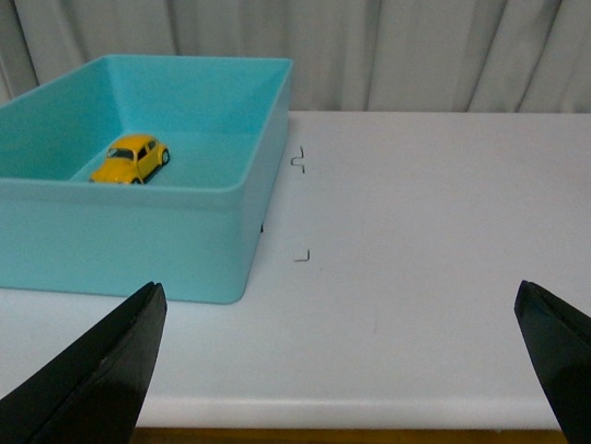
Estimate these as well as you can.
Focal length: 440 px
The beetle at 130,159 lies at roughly 46.2 centimetres from the camera.
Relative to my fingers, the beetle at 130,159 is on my left.
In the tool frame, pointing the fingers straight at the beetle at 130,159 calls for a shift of 18.1 centimetres to the left and 13.0 centimetres down.
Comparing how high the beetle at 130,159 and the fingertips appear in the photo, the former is higher.
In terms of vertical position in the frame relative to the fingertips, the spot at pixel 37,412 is further down.
